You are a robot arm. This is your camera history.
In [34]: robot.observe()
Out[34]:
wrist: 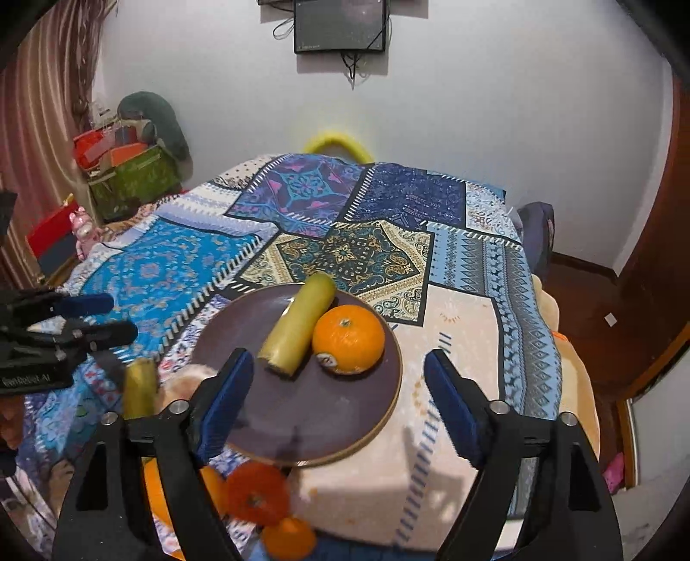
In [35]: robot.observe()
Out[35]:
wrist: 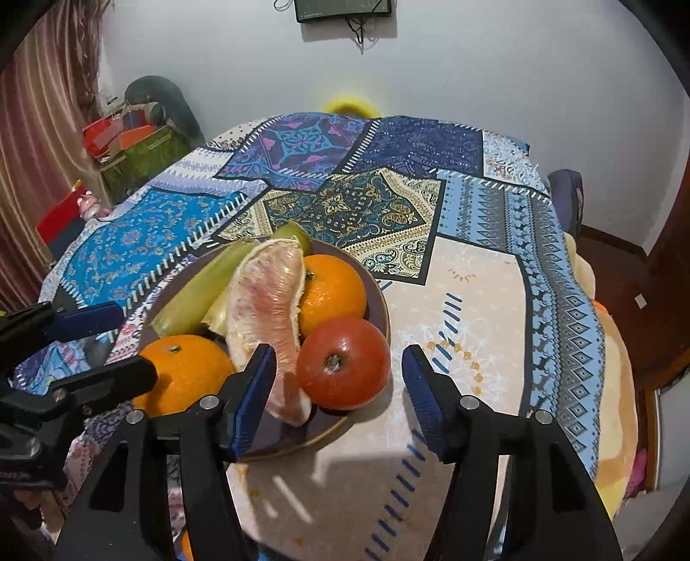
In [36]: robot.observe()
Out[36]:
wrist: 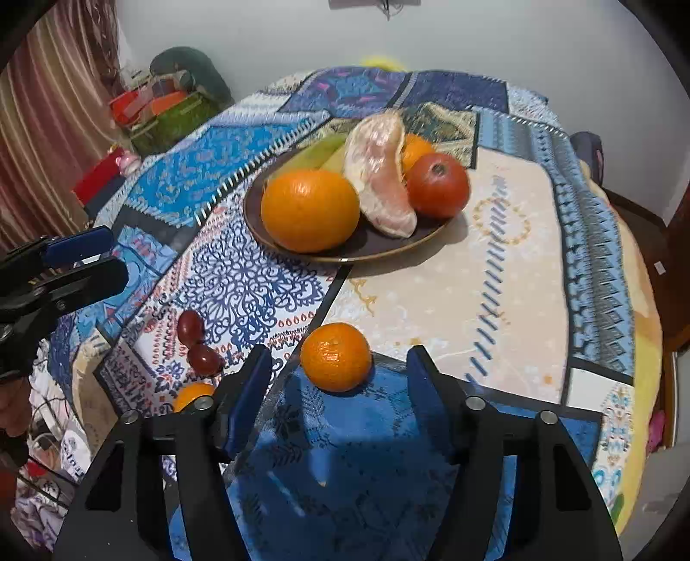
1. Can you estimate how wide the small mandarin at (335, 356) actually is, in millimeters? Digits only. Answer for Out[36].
36
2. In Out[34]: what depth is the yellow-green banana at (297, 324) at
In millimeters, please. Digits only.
232
